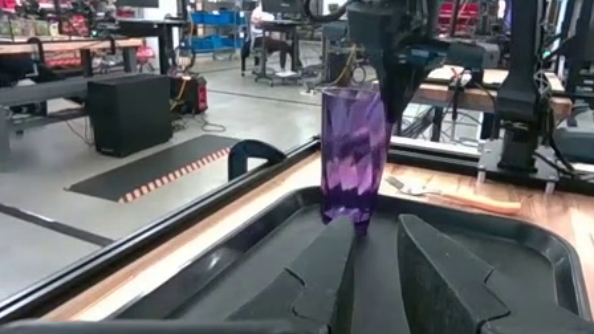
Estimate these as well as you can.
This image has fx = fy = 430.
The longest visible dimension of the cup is 0.168 m.
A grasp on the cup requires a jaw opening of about 0.075 m.
